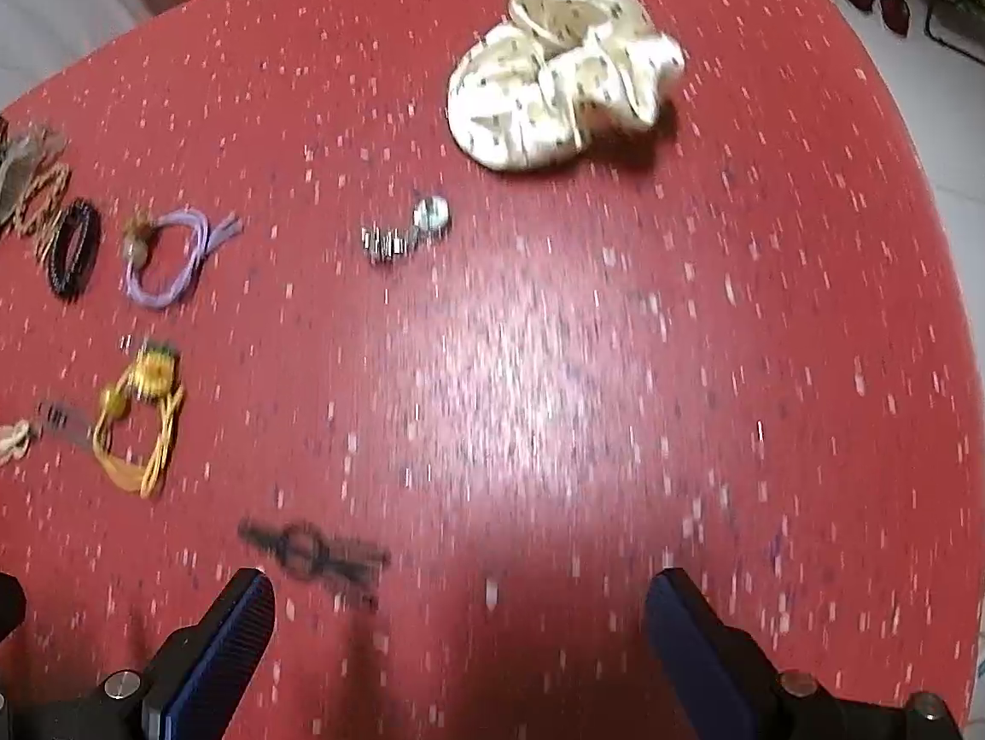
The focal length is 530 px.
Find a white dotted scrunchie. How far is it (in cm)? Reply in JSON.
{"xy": [556, 79], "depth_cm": 15.5}
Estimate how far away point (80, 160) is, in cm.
24.6
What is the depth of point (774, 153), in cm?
17.1
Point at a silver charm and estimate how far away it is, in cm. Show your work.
Location: (407, 241)
Edges: (363, 252), (449, 210)
Size in the image = √((449 - 363)² + (252 - 210)²) = 96 px
Physical size ≈ 3.6 cm
Depth = focal length · physical size / size in the image = 530 · 3.6 / 96 = 19.9 cm
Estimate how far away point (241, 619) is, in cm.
9.3
